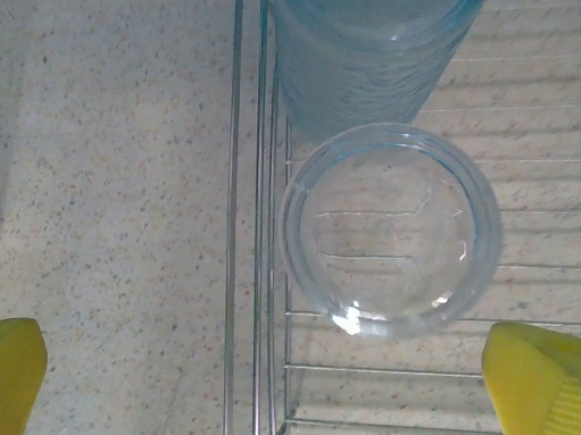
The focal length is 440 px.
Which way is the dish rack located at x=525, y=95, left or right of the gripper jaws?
Confirmed: right.
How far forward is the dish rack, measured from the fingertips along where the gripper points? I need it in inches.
Around 8.1 inches to go.
